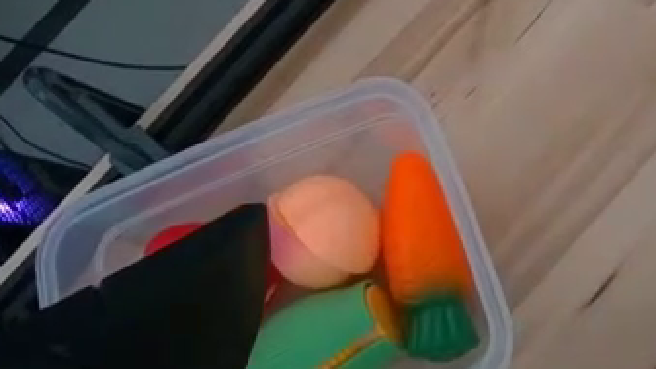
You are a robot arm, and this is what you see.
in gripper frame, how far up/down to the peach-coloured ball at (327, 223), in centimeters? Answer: 7.6 cm down
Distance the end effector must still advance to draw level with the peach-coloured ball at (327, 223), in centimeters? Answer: approximately 14.6 cm
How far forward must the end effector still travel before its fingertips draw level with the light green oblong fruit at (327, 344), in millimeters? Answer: approximately 117 mm
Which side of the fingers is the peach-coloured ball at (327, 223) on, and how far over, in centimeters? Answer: 5.2 cm to the left
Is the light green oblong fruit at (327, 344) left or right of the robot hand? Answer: left
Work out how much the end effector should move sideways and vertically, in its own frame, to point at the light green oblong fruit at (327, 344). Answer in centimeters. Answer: 5.0 cm to the left, then 11.6 cm down
